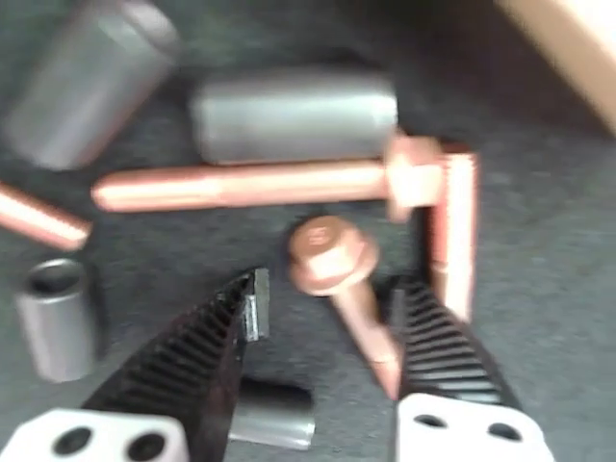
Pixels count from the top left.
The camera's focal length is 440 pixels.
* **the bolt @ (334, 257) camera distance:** 116 millimetres
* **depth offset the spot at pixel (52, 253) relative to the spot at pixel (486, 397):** 43 millimetres
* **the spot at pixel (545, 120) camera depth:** 110 millimetres
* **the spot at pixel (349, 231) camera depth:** 117 millimetres
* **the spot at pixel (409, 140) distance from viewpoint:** 108 millimetres
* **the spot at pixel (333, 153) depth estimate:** 101 millimetres
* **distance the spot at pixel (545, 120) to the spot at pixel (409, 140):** 35 millimetres
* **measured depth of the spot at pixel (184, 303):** 140 millimetres
